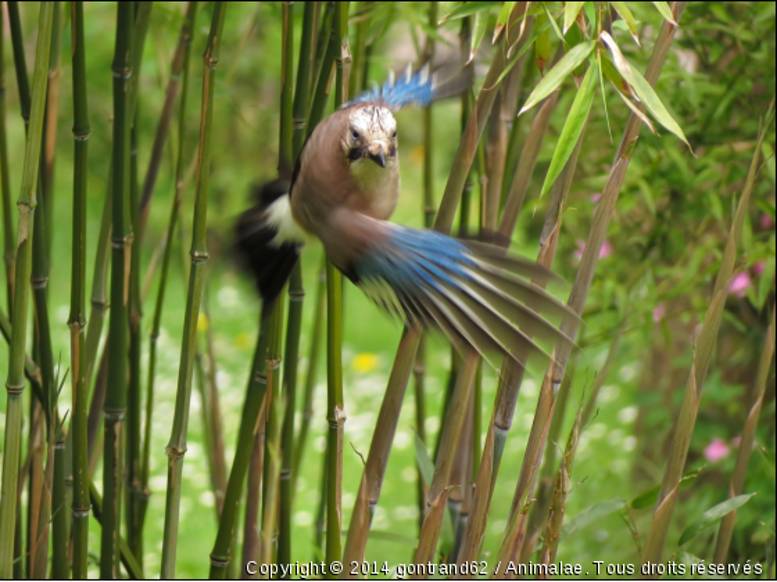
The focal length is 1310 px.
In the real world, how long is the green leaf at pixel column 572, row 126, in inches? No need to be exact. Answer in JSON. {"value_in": 4}
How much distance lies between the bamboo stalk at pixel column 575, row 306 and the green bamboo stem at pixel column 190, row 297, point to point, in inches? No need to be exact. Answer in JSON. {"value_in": 13}
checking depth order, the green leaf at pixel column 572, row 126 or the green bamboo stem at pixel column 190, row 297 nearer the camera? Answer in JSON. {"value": "green leaf"}
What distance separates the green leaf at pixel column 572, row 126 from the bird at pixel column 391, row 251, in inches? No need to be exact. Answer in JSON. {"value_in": 6}
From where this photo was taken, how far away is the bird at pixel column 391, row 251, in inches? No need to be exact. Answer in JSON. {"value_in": 39}
